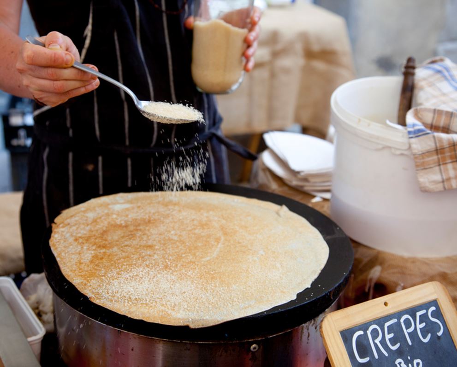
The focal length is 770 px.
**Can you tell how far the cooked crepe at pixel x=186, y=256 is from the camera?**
Somewhere near 98.0 cm.

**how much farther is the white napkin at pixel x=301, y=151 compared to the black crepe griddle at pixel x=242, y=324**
Something like 55.1 cm.

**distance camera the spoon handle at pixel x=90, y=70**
The depth is 92.9 cm.

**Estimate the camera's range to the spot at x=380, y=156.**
Roughly 106.5 cm.

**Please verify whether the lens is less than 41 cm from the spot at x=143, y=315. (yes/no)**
No.

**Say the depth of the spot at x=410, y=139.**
102.7 cm from the camera.

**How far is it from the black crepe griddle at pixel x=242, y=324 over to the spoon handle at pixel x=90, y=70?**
I'd say 35.3 cm.

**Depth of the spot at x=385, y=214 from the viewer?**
Depth: 109.2 cm.

